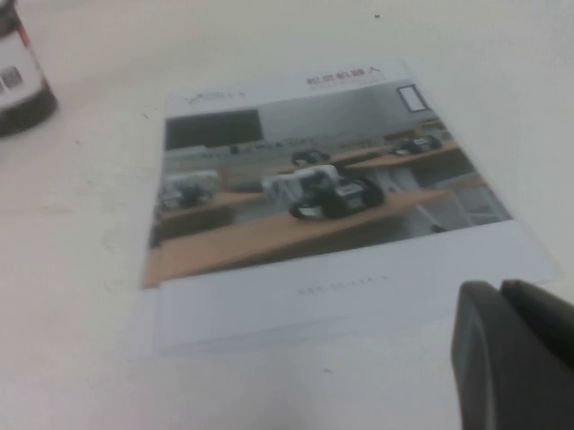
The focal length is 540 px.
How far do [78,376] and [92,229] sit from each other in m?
0.120

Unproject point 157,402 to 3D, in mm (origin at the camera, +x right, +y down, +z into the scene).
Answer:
(-60, 89, 267)

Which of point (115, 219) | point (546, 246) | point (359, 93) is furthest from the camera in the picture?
point (359, 93)

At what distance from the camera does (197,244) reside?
34.8 cm

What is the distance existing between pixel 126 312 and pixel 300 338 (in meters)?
0.106

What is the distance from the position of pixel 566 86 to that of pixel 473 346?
1.319 feet

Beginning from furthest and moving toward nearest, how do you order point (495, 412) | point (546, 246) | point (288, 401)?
point (546, 246), point (288, 401), point (495, 412)

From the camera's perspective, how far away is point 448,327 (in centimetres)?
27.2

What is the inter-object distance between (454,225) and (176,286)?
17.0 centimetres

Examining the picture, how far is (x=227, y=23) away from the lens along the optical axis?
63.6 cm

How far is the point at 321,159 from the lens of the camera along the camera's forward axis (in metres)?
0.399

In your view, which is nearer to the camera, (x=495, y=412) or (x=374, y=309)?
(x=495, y=412)

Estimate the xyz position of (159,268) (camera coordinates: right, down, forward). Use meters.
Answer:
(-0.075, 0.029, 0.338)

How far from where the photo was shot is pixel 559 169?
0.351 m

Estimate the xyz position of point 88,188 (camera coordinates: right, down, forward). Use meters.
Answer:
(-0.146, -0.025, 0.417)

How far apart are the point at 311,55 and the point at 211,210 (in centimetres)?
24.1

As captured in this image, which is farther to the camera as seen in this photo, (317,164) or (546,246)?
(317,164)

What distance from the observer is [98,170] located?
433 mm

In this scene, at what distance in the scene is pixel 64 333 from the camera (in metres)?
0.311

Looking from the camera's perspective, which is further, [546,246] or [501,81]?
[501,81]

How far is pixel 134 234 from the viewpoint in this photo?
367 mm

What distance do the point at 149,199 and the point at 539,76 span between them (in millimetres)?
325

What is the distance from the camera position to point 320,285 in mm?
305
